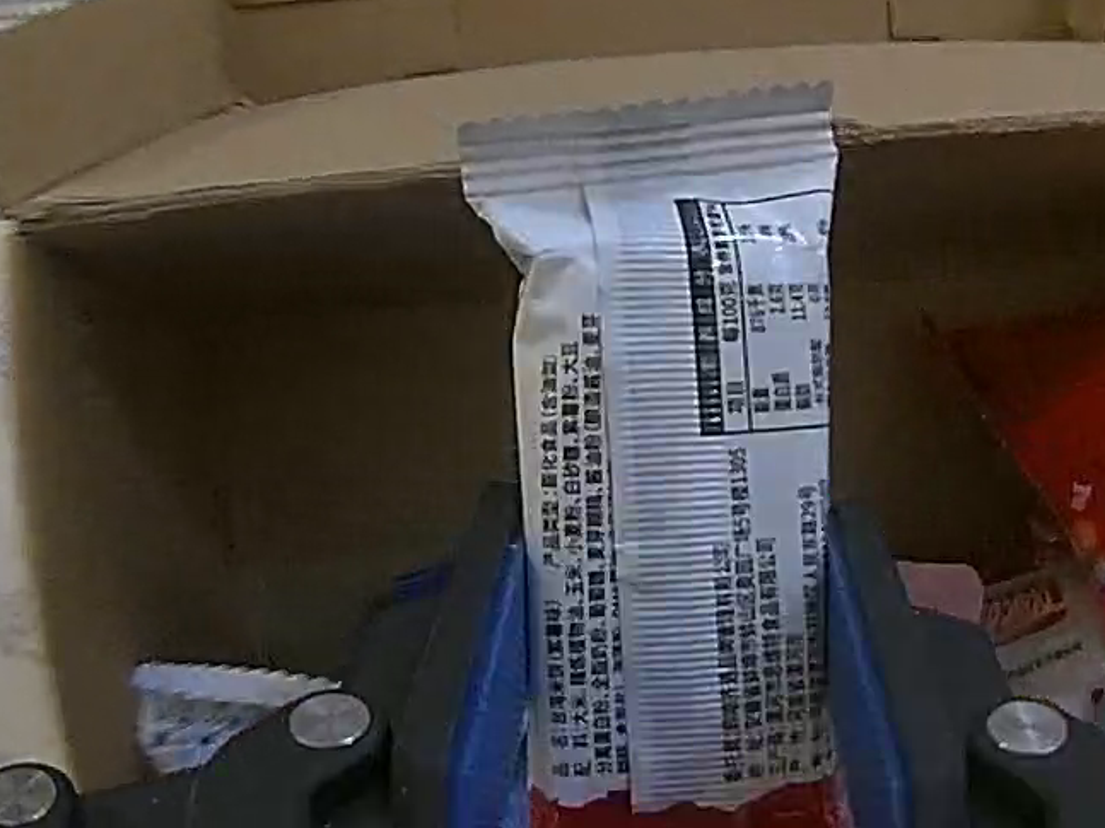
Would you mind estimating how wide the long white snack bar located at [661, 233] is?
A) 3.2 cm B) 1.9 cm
A
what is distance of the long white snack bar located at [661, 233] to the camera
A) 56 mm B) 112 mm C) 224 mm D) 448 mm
B
